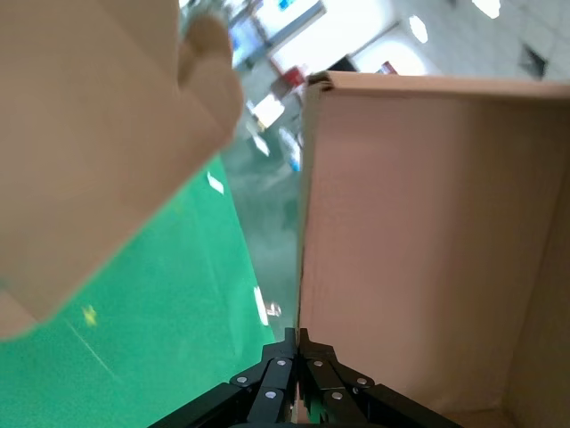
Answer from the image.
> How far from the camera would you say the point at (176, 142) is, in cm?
24
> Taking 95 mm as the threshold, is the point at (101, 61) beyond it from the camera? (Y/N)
Y
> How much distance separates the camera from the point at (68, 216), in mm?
262
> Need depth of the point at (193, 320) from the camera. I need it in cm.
51
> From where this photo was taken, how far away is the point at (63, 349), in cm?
33
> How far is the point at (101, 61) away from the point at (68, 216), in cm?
12
